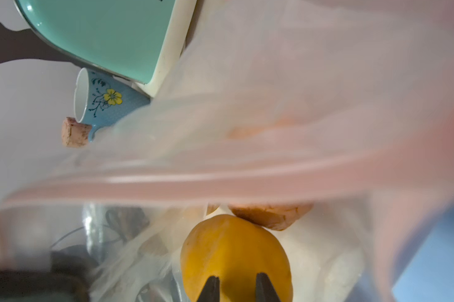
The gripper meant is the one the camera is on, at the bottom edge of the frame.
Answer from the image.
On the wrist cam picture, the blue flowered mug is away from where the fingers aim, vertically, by 3 cm up.
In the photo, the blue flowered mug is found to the left of the gripper.
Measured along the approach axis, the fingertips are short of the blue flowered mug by 27 cm.
